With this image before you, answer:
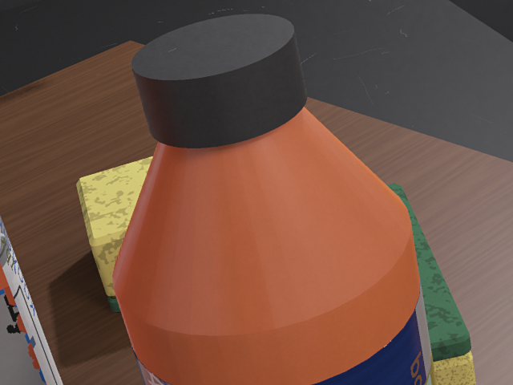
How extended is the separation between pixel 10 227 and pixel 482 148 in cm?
20.6

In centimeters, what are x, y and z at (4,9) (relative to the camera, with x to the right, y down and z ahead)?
(-19.2, -13.9, 78.3)

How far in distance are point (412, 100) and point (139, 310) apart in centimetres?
31.6

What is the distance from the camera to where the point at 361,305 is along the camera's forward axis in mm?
183

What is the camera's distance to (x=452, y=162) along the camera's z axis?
41.8cm

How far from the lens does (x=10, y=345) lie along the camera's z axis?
222mm

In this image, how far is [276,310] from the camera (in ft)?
0.58

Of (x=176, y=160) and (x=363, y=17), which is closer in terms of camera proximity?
(x=176, y=160)

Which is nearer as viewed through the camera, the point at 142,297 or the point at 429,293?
the point at 142,297

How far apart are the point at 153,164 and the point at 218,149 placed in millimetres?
18

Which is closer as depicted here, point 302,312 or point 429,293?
point 302,312

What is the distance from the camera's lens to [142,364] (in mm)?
200

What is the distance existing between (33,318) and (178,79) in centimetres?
14.6

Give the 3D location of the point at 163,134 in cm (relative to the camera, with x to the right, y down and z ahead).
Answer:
(-1.7, -1.0, 18.2)

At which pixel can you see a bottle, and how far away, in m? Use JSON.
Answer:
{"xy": [260, 228], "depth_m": 0.179}

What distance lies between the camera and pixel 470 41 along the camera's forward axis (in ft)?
1.75

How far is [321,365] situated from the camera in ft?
0.60

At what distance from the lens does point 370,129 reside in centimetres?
46.1
